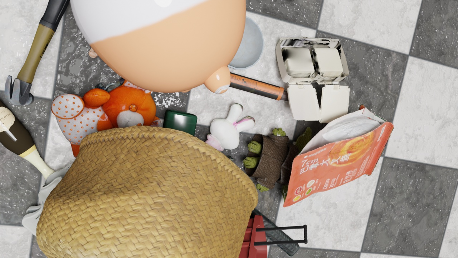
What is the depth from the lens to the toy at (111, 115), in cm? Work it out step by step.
Edge pixels: (58, 126), (151, 91)
True size parallel to the image plane ≈ 18.0 cm
Size in pixels = √((151 - 58)² + (126 - 91)²) = 99 px
Focal length ≈ 330 px
Depth = focal length × true size / size in pixels = 330 × 18.0 / 99 = 60.0 cm
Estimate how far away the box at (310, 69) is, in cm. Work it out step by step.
Edge pixels: (312, 38), (312, 120)
True size parallel to the image plane ≈ 17.2 cm
Size in pixels = 120 - 38 = 82 px
Depth = focal length × true size / size in pixels = 330 × 17.2 / 82 = 69.2 cm
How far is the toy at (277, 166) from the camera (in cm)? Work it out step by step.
Edge pixels: (309, 127), (259, 191)
True size parallel to the image plane ≈ 17.3 cm
Size in pixels = √((309 - 259)² + (191 - 127)²) = 81 px
Depth = focal length × true size / size in pixels = 330 × 17.3 / 81 = 70.5 cm
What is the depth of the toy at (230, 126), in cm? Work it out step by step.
Edge pixels: (242, 106), (210, 145)
True size parallel to the image plane ≈ 10.6 cm
Size in pixels = √((242 - 210)² + (145 - 106)²) = 50 px
Depth = focal length × true size / size in pixels = 330 × 10.6 / 50 = 70.0 cm
